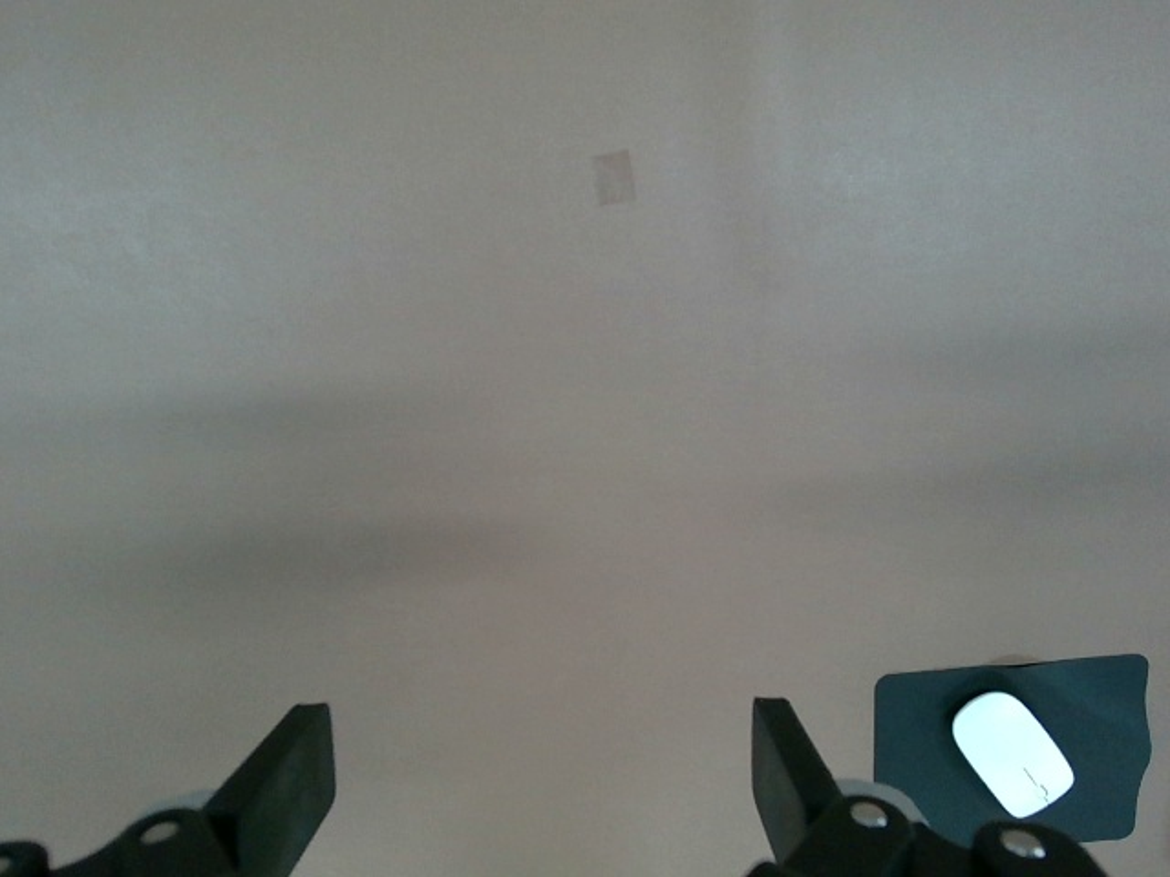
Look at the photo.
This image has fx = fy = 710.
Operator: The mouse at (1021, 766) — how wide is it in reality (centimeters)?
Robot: 5.7 cm
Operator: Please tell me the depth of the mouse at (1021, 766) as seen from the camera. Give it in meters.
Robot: 0.514 m
